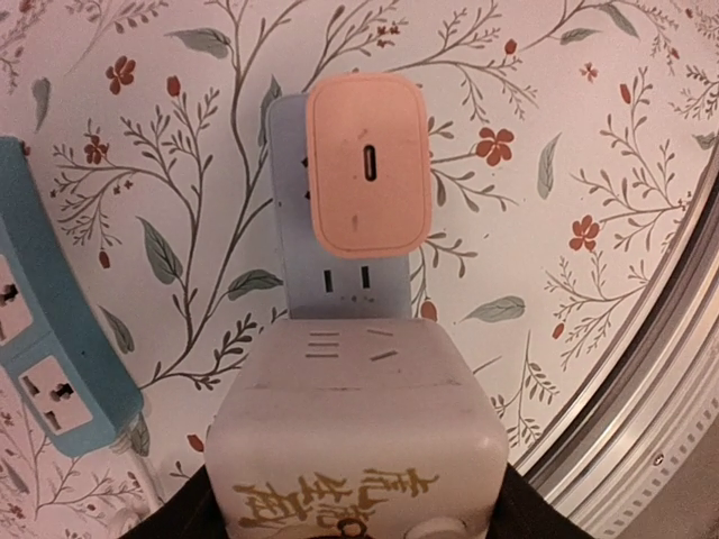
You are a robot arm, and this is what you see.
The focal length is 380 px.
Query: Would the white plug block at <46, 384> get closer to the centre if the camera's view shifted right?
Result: no
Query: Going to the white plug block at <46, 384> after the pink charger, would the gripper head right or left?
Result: left
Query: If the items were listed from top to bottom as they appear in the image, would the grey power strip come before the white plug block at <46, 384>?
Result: yes
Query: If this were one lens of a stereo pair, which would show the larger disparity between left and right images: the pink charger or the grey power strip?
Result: the pink charger
